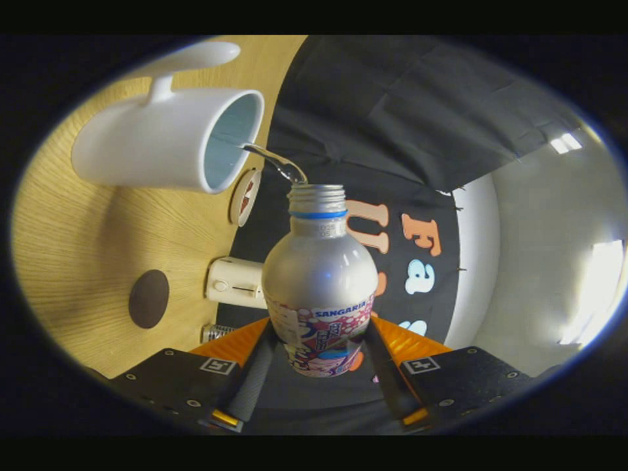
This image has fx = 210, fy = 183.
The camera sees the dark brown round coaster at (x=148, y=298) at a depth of 17.6 centimetres.
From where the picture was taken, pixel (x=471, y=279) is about 138.4 centimetres away.
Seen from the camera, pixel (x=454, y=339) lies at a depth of 132.3 centimetres.
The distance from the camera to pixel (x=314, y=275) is 9.5 centimetres.
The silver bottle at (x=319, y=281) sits 9.4 centimetres from the camera.
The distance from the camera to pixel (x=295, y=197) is 10.0 centimetres.
